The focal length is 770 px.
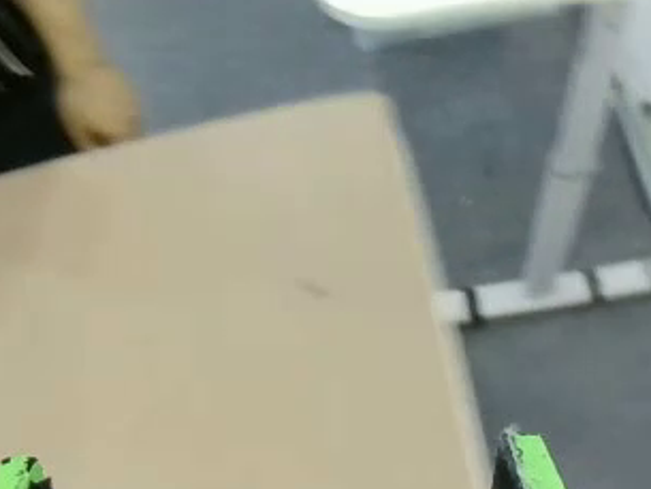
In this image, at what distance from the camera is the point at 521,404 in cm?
130.1

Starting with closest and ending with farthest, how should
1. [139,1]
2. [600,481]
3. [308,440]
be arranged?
[308,440] → [600,481] → [139,1]

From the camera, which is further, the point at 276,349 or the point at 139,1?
the point at 139,1

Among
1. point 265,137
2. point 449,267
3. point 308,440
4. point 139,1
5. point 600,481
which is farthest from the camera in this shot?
point 139,1

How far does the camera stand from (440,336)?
45.6 cm

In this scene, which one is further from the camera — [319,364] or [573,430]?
[573,430]

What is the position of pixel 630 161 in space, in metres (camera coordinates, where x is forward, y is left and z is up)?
(1.502, -0.623, 0.175)

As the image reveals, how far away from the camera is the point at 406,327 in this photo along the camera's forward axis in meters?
0.46

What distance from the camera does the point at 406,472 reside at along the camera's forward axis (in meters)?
0.42

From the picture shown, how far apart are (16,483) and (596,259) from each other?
4.624ft

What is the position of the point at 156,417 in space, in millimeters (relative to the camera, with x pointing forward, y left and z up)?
(453, 102, -104)

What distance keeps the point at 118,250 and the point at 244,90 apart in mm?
1264

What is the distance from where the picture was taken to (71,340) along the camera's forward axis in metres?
0.48

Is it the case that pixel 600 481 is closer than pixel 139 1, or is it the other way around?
pixel 600 481

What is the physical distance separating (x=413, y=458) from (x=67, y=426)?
21.3 centimetres

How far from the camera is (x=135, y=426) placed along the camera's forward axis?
452 millimetres

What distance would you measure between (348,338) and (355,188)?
0.338ft

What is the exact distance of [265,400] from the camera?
1.478 feet

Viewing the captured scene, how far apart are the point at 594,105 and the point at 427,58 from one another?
0.88 metres

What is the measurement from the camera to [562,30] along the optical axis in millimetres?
1724

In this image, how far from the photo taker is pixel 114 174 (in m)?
0.54

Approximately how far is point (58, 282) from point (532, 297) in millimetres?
1026

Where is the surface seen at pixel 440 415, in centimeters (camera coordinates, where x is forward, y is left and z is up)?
(43.5, -6.7, -9.7)
